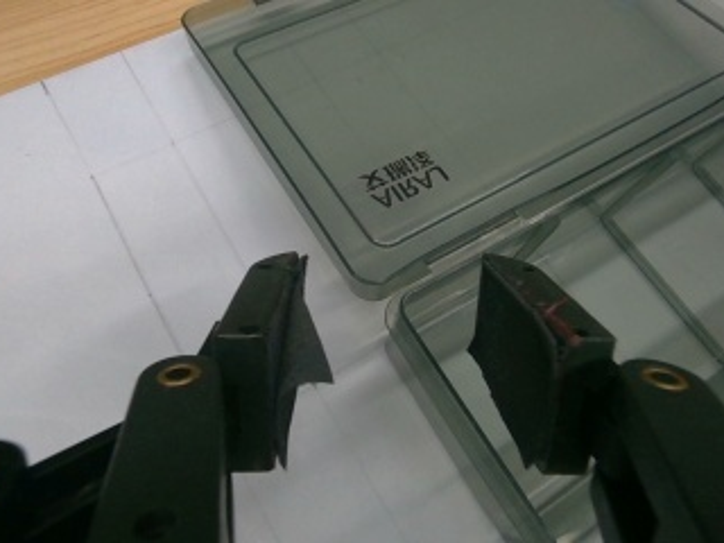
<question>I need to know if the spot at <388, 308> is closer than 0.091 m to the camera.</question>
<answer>No.</answer>
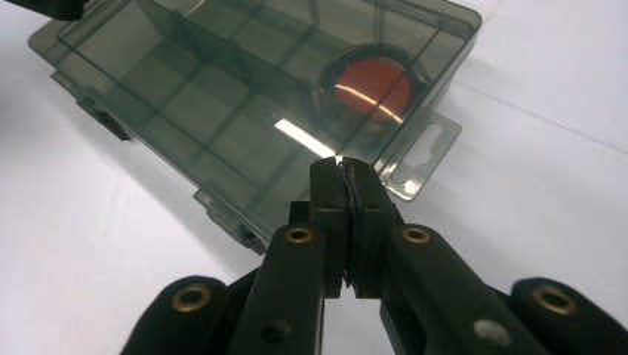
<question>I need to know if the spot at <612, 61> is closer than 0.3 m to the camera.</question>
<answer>Yes.</answer>
